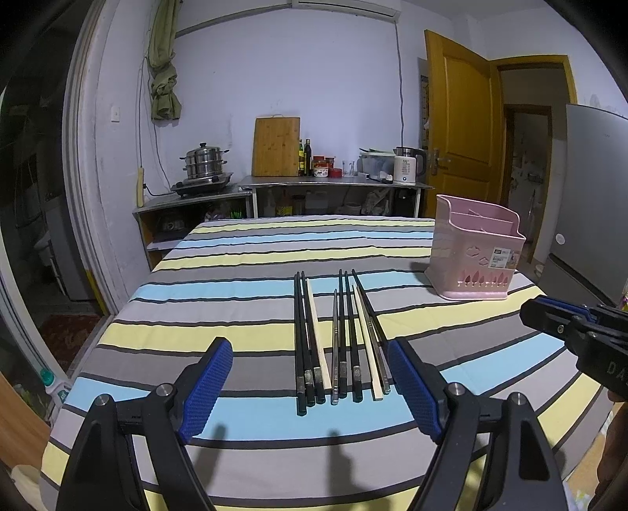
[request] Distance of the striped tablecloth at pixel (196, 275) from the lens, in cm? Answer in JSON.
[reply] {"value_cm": 38}
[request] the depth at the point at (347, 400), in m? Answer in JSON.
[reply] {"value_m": 0.19}
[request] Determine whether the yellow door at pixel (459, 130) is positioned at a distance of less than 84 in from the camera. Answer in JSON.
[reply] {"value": true}
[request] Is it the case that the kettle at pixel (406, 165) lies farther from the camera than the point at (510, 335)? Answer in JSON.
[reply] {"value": true}
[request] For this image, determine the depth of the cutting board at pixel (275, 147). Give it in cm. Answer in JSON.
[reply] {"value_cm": 149}
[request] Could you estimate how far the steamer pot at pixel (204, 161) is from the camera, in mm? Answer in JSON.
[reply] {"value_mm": 1220}
